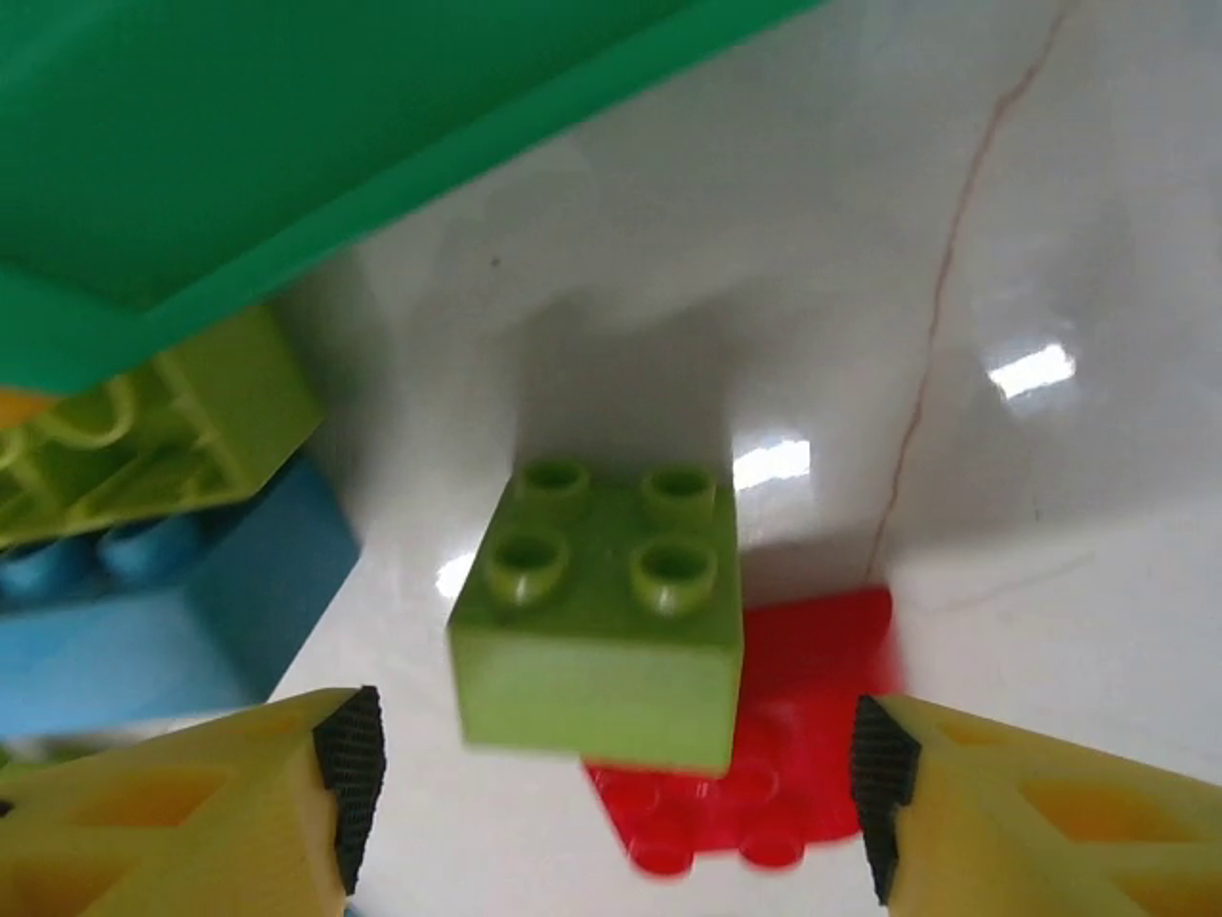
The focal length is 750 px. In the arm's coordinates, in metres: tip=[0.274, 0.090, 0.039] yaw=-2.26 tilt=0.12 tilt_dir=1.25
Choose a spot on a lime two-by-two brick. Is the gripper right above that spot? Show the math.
Lime two-by-two brick: pixel (602, 612)
Spot straight below the gripper: (618, 726)
Error right in the image ≈ -0.001 m
Error up in the image ≈ 0.022 m
Image right, in the arm's axes = (cos(yaw), sin(yaw)) = (cos(-2.26), sin(-2.26)) = (-0.636, -0.772)
Image up, in the arm's axes = (-sin(yaw), cos(yaw)) = (0.772, -0.636)
Move = error right * image right + error up * image up = -0.001 * (-0.636, -0.772) + 0.022 * (0.772, -0.636) = (0.018, -0.013) m
Target = tip + move = (0.274, 0.090) + (0.018, -0.013) = (0.292, 0.077) m
Distance to move = sqrt(0.018^2 + (-0.013)^2) = 0.022 m
Lined up (within 0.02 m)? 0.022 >= 0.02, so no
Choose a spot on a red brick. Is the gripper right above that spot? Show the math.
Red brick: pixel (783, 763)
Spot straight below the gripper: (618, 726)
Error right in the image ≈ 0.022 m
Error up in the image ≈ -0.011 m
Image right, in the arm's axes = (cos(yaw), sin(yaw)) = (cos(-2.26), sin(-2.26)) = (-0.636, -0.772)
Image up, in the arm's axes = (-sin(yaw), cos(yaw)) = (0.772, -0.636)
Move = error right * image right + error up * image up = 0.022 * (-0.636, -0.772) + (-0.011) * (0.772, -0.636) = (-0.022, -0.010) m
Target = tip + move = (0.274, 0.090) + (-0.022, -0.010) = (0.252, 0.080) m
Distance to move = sqrt((-0.022)^2 + (-0.010)^2) = 0.024 m
Lined up (within 0.02 m)? 0.024 >= 0.02, so no
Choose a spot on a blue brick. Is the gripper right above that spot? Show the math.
Blue brick: pixel (136, 612)
Spot straight below the gripper: (618, 726)
Error right in the image ≈ -0.054 m
Error up in the image ≈ 0.019 m
Image right, in the arm's axes = (cos(yaw), sin(yaw)) = (cos(-2.26), sin(-2.26)) = (-0.636, -0.772)
Image up, in the arm's axes = (-sin(yaw), cos(yaw)) = (0.772, -0.636)
Move = error right * image right + error up * image up = -0.054 * (-0.636, -0.772) + 0.019 * (0.772, -0.636) = (0.049, 0.030) m
Target = tip + move = (0.274, 0.090) + (0.049, 0.030) = (0.323, 0.120) m
Distance to move = sqrt(0.049^2 + 0.030^2) = 0.057 m
Lined up (within 0.02 m)? 0.057 >= 0.02, so no
